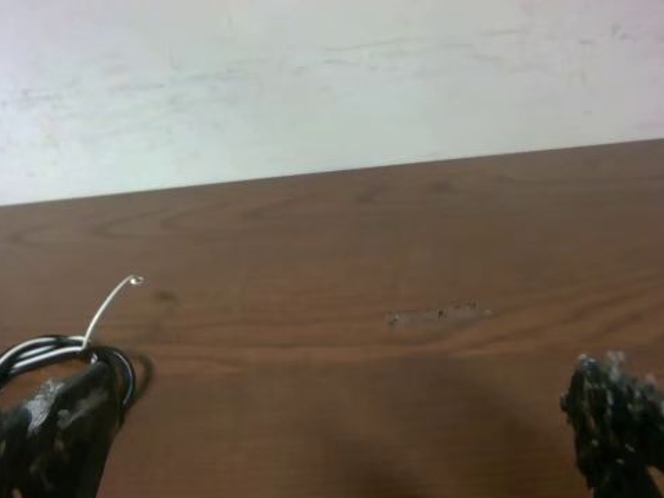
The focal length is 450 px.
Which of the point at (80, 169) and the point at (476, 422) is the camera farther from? The point at (80, 169).
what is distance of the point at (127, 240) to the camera Roughly 0.522 meters.
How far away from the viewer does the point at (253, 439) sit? Roughly 0.279 meters.
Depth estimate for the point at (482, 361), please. Roughly 0.307 meters.
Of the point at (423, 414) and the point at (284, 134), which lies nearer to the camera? The point at (423, 414).
